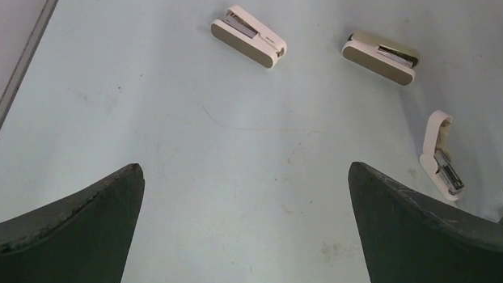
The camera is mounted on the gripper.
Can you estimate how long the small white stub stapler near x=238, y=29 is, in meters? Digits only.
0.098

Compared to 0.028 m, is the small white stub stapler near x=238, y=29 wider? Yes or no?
yes

